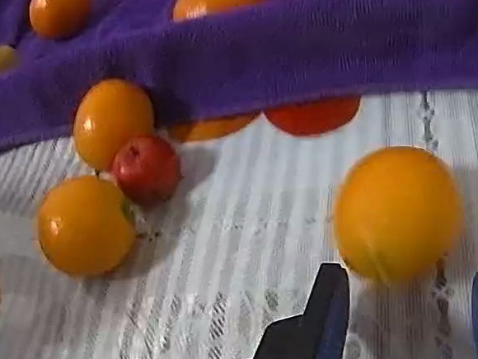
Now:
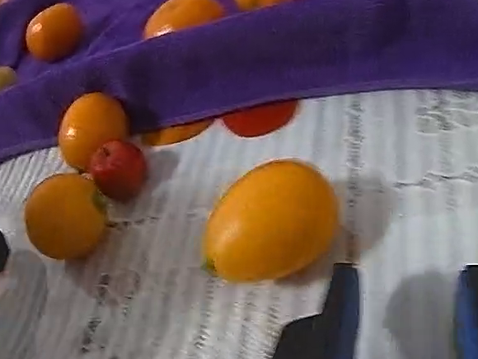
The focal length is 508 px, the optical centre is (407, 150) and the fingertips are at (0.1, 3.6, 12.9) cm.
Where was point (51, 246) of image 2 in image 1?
[69, 259]
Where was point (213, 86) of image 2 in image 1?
[255, 76]
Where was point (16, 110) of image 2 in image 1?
[20, 94]
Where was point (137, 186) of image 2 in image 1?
[170, 190]
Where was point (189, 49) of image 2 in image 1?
[228, 34]
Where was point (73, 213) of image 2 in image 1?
[96, 222]
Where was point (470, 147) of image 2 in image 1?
out of view
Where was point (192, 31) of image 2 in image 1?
[232, 14]
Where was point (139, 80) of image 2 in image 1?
[167, 66]
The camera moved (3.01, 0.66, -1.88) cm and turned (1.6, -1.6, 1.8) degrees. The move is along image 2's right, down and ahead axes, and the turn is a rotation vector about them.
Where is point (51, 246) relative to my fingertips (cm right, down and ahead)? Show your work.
In image 1: (69, 259)
Lens distortion: too large to triangulate
Estimated depth ≈ 15.0 cm
Right of the camera ≈ -13.0 cm
Down from the camera ≈ 3.5 cm
From the fingertips = (right, down, depth) − fingertips = (-13.0, 3.5, 15.0) − (0.1, 3.6, 12.9) = (-13.1, -0.1, 2.1) cm
Is that point where the fingertips would close? no
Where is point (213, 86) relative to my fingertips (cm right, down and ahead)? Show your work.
In image 1: (255, 76)
Lens distortion: too large to triangulate
Estimated depth ≈ 19.8 cm
Right of the camera ≈ -8.0 cm
Down from the camera ≈ -2.7 cm
From the fingertips = (right, down, depth) − fingertips = (-8.0, -2.7, 19.8) − (0.1, 3.6, 12.9) = (-8.1, -6.3, 6.9) cm
Is that point where the fingertips would close? no
